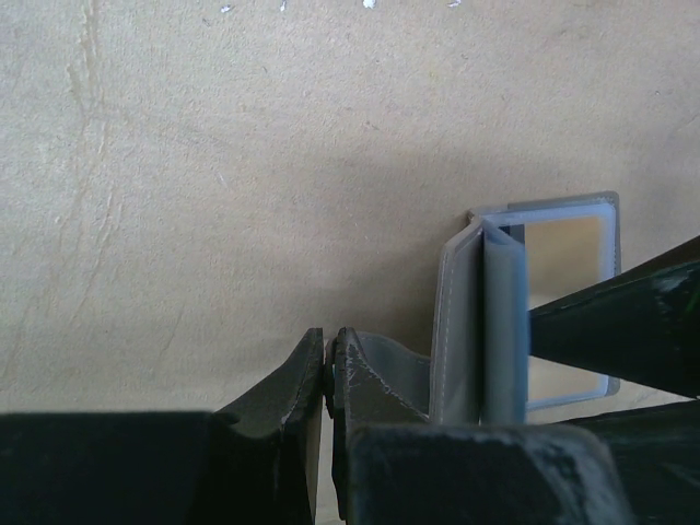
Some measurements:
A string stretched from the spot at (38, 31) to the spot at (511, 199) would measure 7 inches.
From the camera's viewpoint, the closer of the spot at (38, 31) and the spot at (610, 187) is the spot at (38, 31).
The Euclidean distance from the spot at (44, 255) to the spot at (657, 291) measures 8 inches.
